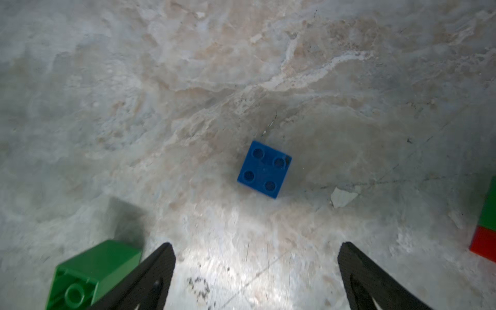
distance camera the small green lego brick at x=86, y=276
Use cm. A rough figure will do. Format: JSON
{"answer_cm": 12}
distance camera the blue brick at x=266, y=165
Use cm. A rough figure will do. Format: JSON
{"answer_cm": 13}
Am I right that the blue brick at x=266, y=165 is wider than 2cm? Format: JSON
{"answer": true}
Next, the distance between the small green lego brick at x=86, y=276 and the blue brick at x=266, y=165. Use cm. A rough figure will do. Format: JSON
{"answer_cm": 14}
